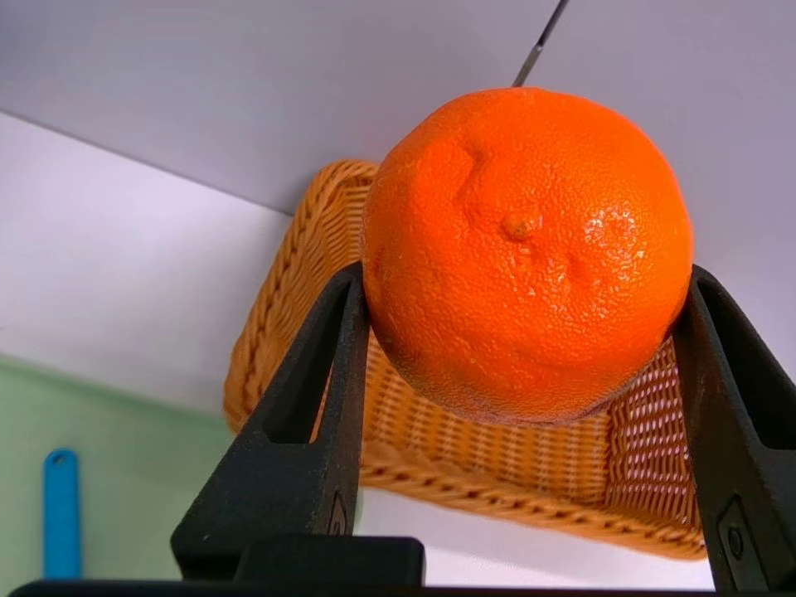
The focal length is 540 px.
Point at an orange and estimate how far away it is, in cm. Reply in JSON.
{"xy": [528, 230], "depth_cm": 9.4}
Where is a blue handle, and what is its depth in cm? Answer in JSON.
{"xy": [60, 463], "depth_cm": 27.9}
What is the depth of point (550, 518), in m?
0.278
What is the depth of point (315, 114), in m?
0.332
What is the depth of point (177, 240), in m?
0.371
